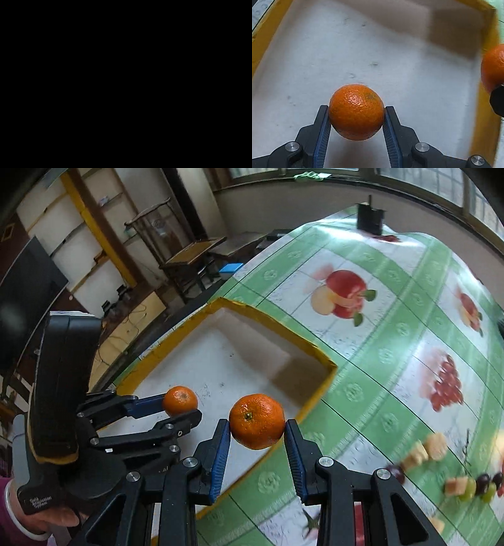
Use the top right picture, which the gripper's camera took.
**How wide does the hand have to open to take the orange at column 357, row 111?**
I'd say 3.3 cm.

